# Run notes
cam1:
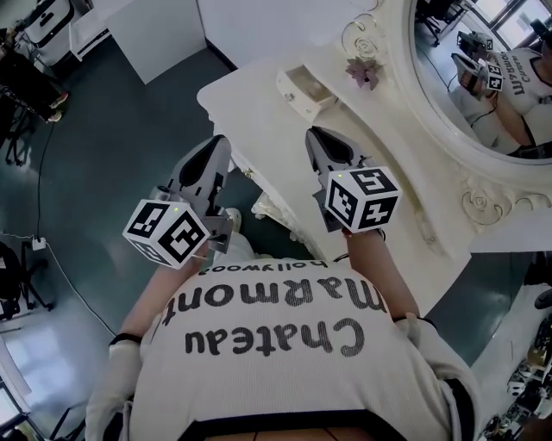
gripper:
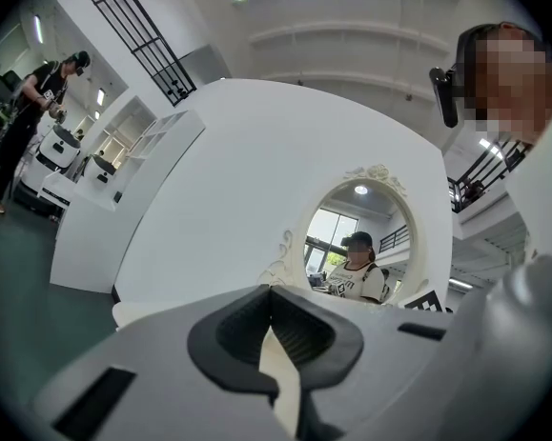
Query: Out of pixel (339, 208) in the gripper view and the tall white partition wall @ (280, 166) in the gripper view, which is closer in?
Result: Pixel (339, 208) in the gripper view
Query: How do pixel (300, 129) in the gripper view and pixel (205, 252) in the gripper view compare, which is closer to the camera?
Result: Pixel (205, 252) in the gripper view
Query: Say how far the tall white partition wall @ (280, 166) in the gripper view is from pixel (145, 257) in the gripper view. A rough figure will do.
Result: 116 cm
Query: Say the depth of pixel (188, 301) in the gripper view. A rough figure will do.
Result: 62 cm
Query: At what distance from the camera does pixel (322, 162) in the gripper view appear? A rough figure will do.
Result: 73 cm
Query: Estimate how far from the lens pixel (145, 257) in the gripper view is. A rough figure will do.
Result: 82 cm
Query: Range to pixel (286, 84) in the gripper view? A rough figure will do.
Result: 128 cm
